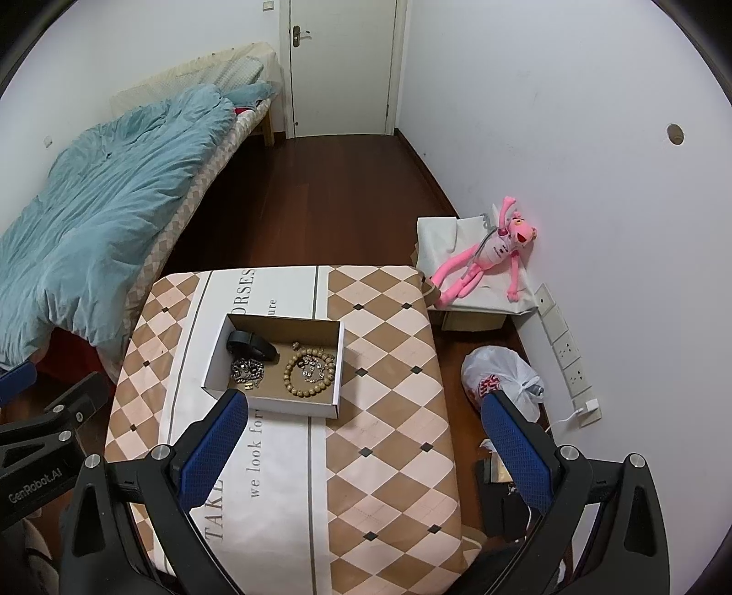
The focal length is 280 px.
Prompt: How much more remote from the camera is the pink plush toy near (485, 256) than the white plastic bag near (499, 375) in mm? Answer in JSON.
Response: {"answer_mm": 136}

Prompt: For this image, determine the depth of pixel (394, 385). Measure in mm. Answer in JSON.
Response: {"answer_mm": 404}

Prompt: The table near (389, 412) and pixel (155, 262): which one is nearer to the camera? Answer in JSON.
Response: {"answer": "table near (389, 412)"}

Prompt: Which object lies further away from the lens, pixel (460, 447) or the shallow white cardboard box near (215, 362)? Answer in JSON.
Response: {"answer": "pixel (460, 447)"}

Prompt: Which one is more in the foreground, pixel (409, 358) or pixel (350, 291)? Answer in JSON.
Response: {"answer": "pixel (409, 358)"}

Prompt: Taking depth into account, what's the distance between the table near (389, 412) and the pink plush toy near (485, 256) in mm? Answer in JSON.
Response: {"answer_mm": 673}

